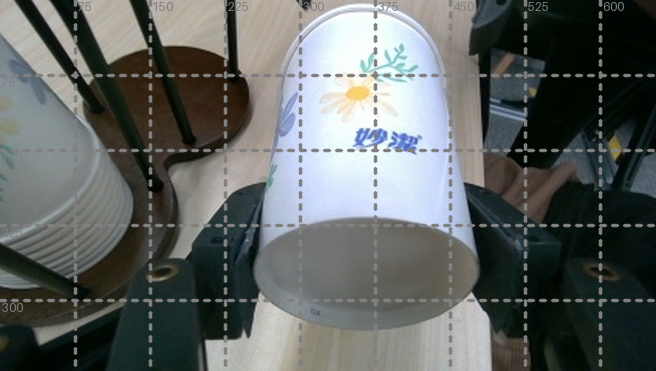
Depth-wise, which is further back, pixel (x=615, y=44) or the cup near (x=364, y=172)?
Of pixel (x=615, y=44) and the cup near (x=364, y=172), the more remote from the camera is pixel (x=615, y=44).
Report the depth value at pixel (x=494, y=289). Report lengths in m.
The distance between the lens and pixel (x=494, y=289) is 0.070 m.
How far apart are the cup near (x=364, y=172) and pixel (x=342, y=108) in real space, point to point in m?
Measured point to point, the cup near (x=364, y=172) and pixel (x=342, y=108) are 0.019 m apart.
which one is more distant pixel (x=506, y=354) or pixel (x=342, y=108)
Of the two, pixel (x=506, y=354) and pixel (x=342, y=108), the farther is pixel (x=506, y=354).
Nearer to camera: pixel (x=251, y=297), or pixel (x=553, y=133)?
Checking pixel (x=251, y=297) against pixel (x=553, y=133), the one with less depth is pixel (x=251, y=297).
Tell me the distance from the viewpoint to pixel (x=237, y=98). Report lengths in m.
Pixel (x=237, y=98) is at a depth of 0.239 m.
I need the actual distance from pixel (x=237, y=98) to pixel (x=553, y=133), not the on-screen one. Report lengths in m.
The estimated distance from pixel (x=553, y=133) to pixel (x=237, y=98) is 0.398 m.
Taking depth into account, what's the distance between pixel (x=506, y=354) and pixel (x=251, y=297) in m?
Pixel (x=506, y=354) and pixel (x=251, y=297) are 0.258 m apart.
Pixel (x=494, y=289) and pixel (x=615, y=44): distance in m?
Between pixel (x=494, y=289) and pixel (x=615, y=44), the distance is 0.367 m.
